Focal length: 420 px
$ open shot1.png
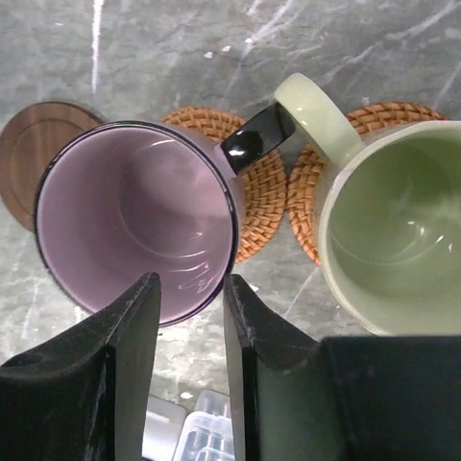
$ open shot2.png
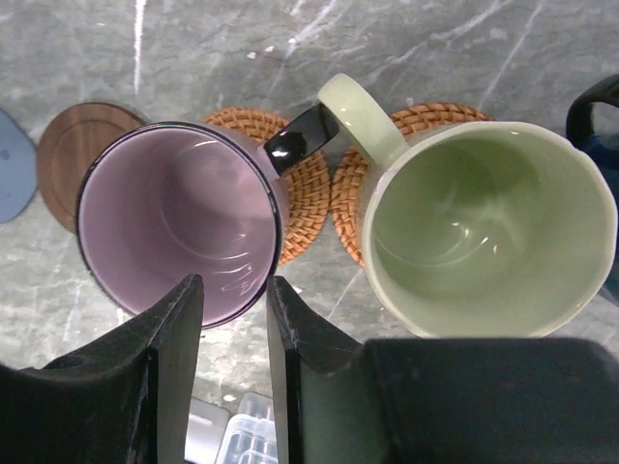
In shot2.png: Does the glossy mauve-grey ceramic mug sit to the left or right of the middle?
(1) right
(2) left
2
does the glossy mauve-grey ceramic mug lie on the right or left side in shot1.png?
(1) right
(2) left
2
